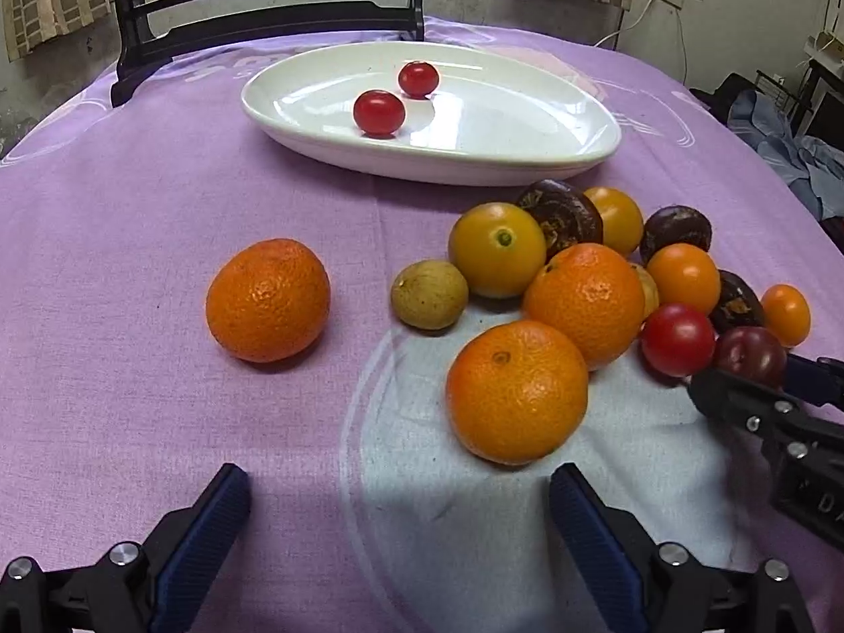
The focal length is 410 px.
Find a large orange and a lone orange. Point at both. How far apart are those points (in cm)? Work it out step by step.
Large orange: at (517, 391), depth ≈ 10.2 cm
Lone orange: at (267, 299), depth ≈ 12.0 cm
Gap in the image plane ≈ 7.5 cm
Depth gap = 12.0 − 10.2 = 1.8 cm
Total distance = √(gap in the image plane² + depth gap²) = √(7.5² + 1.8²) = 7.7 cm
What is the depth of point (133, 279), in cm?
16.1
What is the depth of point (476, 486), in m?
0.12
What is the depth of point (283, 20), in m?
0.34
